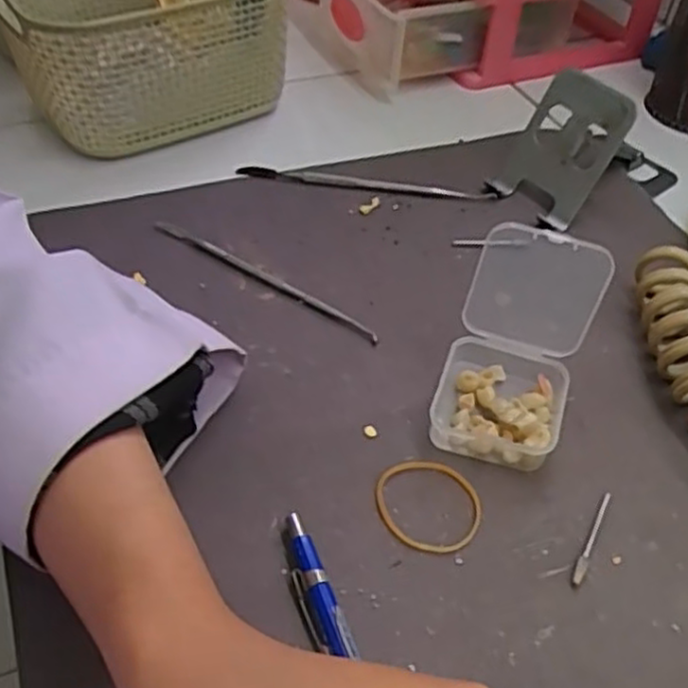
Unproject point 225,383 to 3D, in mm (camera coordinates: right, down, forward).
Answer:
(-53, 19, 329)

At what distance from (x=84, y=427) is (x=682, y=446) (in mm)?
256

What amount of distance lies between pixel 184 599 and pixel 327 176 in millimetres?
319

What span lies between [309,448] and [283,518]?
0.124 feet

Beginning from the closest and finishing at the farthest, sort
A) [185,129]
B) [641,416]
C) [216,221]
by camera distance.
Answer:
[641,416]
[216,221]
[185,129]

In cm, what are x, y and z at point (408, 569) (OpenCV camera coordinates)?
(2.5, 8.8, 27.4)

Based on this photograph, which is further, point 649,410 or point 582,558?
point 649,410

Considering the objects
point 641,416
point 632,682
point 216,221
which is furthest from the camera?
point 216,221

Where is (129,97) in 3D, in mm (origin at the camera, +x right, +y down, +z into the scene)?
(-122, -139, 443)

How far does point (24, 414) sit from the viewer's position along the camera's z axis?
22.9 centimetres

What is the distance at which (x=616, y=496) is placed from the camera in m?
0.298

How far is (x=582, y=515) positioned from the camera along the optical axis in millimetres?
291

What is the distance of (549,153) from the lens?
0.441 metres

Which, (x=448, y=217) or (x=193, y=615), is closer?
(x=193, y=615)

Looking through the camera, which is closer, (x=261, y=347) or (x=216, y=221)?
(x=261, y=347)

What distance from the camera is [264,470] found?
0.304 m

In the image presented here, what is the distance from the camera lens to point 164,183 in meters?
0.457

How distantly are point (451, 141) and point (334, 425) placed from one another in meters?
0.260

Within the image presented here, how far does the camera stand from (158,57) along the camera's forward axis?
1.412 ft

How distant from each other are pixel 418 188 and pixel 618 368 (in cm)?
17.0

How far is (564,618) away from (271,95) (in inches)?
14.91

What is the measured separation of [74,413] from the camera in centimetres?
23.0

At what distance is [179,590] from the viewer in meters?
0.197
